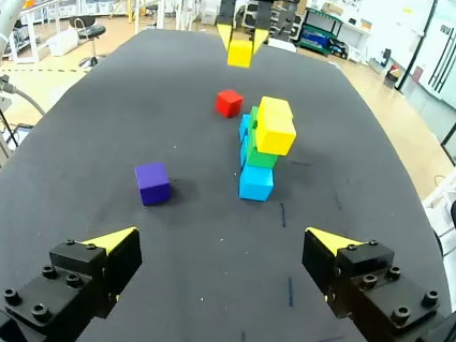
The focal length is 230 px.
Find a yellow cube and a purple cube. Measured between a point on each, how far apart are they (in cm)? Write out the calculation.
Yellow cube: at (277, 133), depth ≈ 20.5 cm
Purple cube: at (152, 178), depth ≈ 21.1 cm
Offset in the image plane ≈ 12.6 cm
Depth offset = 21.1 - 20.5 = 0.6 cm
Total distance = sqrt(offset in the image plane^2 + depth offset^2) = sqrt(12.6^2 + 0.6^2) = 12.6 cm
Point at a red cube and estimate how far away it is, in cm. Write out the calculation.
Location: (229, 101)
Opposite edges: (229, 90), (229, 117)
Size in the image = 117 - 90 = 27 px
Physical size ≈ 4.4 cm
Distance = focal length * physical size / size in the image = 230 * 4.4 / 27 = 37.5 cm
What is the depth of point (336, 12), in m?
3.38
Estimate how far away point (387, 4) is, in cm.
302.3
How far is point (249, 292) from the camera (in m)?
0.18
